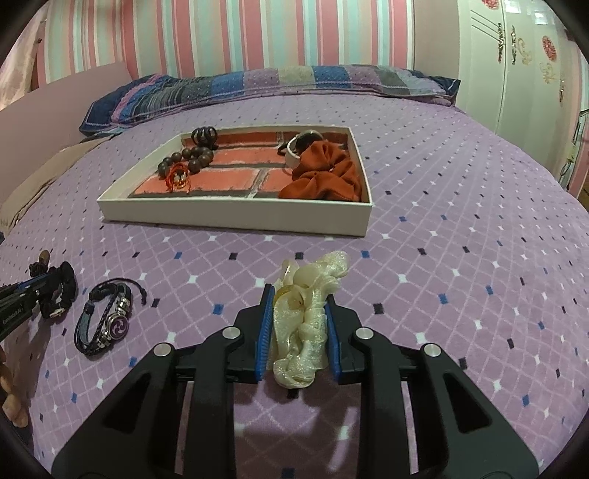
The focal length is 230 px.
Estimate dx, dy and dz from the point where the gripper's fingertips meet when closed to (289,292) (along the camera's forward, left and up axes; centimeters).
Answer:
(-2.2, 0.3, 0.9)

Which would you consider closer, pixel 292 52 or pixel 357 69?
pixel 357 69

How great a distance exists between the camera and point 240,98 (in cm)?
88.6

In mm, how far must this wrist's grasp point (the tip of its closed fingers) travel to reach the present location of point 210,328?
60

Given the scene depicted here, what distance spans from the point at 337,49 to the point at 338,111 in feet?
3.870

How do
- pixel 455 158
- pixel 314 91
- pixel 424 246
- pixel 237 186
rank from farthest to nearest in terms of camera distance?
pixel 314 91 > pixel 455 158 > pixel 237 186 > pixel 424 246

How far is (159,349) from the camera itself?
61 millimetres

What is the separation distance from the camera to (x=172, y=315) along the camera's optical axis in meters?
0.138

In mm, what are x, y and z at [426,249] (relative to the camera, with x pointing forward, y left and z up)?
(178, -118, -13)

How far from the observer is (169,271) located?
17.1cm

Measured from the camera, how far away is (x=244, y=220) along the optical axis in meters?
0.201

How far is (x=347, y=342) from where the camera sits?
73 millimetres

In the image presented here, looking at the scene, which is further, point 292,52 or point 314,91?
point 292,52

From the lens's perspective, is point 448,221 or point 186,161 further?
point 186,161

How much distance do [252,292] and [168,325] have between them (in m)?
0.066

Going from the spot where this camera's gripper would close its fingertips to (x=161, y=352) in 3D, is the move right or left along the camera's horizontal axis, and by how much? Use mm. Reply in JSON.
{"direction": "left", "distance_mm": 46}

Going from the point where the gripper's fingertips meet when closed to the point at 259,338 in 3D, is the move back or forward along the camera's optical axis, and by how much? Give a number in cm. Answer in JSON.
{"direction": "back", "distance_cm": 5.4}

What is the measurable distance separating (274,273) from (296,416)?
102 millimetres

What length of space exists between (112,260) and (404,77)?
4.662 feet

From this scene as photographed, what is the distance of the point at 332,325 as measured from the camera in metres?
0.083

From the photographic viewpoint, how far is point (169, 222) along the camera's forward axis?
0.712 ft

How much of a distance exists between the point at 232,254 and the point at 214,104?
0.998m

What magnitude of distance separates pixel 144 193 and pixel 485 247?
43.7cm

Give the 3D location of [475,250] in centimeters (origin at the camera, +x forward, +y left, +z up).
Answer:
(17.0, -17.6, -1.5)

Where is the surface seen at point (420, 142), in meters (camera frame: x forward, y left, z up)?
(0.390, -0.260, 0.190)

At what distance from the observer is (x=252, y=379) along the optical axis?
0.061m

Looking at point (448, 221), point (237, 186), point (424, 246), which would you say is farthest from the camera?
point (237, 186)
